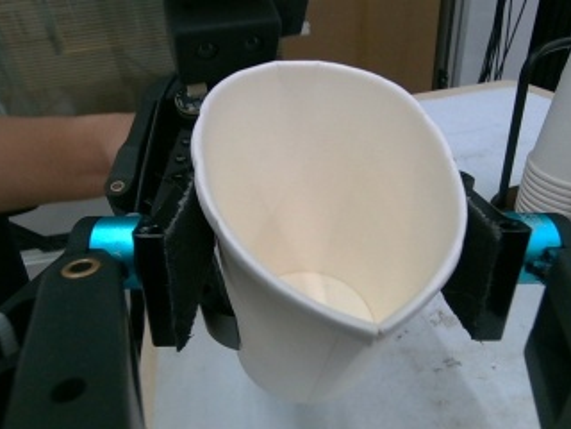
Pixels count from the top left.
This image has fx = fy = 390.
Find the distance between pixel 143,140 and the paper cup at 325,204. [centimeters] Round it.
7 centimeters
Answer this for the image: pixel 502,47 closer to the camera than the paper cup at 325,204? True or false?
false
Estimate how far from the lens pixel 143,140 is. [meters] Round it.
Estimated at 0.14 meters.
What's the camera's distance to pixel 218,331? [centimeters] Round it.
About 13 centimeters from the camera.
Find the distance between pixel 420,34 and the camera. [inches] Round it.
71 inches or so.
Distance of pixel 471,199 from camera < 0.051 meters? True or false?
false
